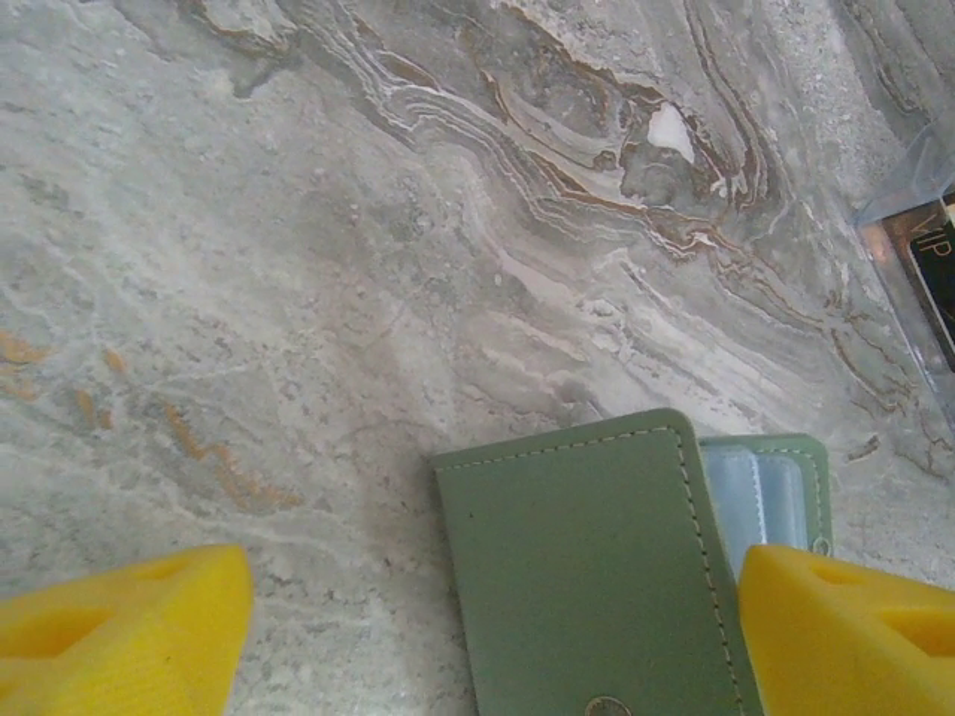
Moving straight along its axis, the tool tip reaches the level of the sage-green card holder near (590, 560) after 14 millimetres.
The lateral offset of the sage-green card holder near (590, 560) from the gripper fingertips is 18 millimetres to the right.
